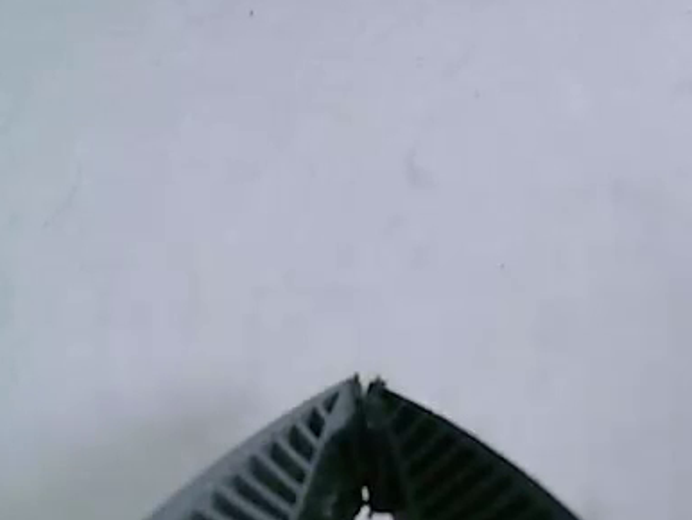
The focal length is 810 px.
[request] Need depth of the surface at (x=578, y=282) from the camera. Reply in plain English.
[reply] The photo places the surface at (x=578, y=282) at a depth of 17.8 centimeters.
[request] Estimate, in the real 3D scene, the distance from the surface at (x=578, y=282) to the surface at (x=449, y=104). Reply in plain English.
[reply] The segment joining the surface at (x=578, y=282) and the surface at (x=449, y=104) has a length of 5.6 centimeters.
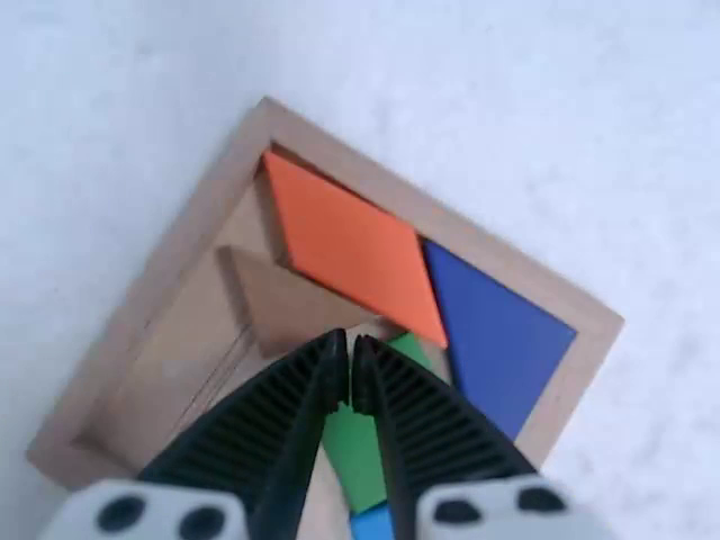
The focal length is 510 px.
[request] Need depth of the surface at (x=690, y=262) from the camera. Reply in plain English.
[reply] The photo places the surface at (x=690, y=262) at a depth of 14.7 centimeters.
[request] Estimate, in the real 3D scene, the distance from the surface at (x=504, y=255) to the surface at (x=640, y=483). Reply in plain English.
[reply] The segment joining the surface at (x=504, y=255) and the surface at (x=640, y=483) has a length of 7.4 centimeters.
